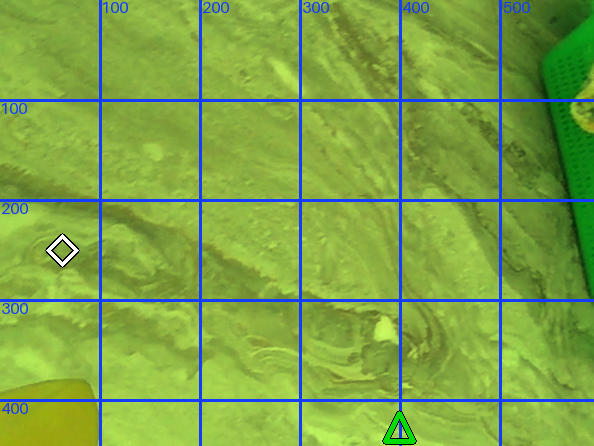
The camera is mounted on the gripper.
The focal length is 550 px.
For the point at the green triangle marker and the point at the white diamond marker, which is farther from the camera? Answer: The point at the green triangle marker
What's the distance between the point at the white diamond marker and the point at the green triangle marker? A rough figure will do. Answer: About 0.22 m
